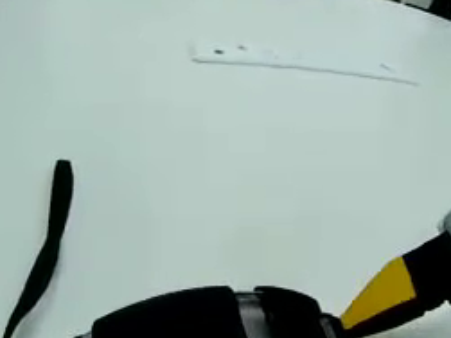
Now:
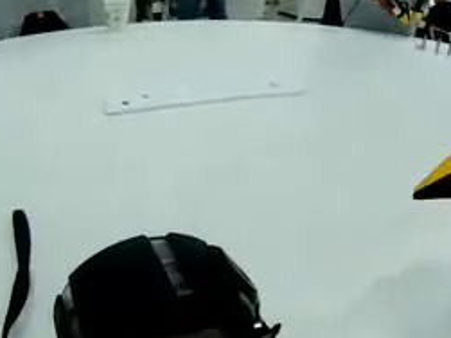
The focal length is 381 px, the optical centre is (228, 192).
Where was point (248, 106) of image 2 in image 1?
[352, 85]
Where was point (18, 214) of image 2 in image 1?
[63, 166]
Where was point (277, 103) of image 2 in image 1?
[383, 88]
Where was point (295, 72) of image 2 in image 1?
[403, 58]
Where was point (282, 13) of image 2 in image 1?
out of view
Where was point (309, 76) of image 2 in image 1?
[417, 66]
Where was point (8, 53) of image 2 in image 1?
out of view
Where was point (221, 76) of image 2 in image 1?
[325, 45]
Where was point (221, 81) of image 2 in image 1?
[325, 51]
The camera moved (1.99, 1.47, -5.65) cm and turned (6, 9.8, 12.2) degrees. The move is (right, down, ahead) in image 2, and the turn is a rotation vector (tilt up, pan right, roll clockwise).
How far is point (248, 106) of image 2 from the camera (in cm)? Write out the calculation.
In image 1: (352, 85)
Lens distortion: too large to triangulate
Estimated depth ≈ 51.2 cm
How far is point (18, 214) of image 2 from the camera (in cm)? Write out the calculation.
In image 1: (63, 166)
Lens distortion: too large to triangulate
Estimated depth ≈ 27.5 cm
